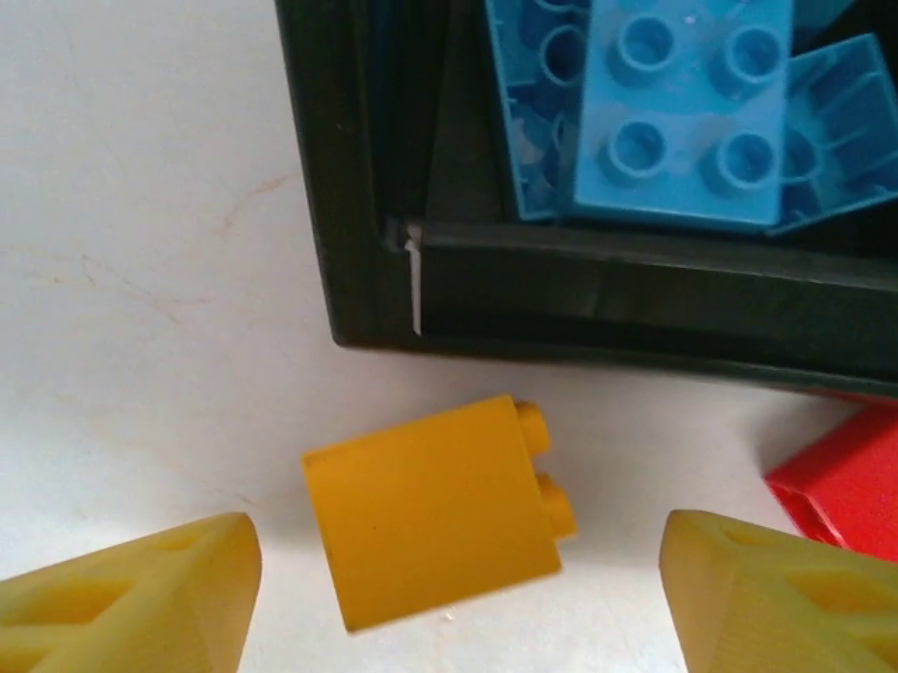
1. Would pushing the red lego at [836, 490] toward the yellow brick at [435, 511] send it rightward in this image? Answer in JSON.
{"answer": "no"}
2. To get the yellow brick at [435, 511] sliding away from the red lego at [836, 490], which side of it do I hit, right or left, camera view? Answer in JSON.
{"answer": "right"}
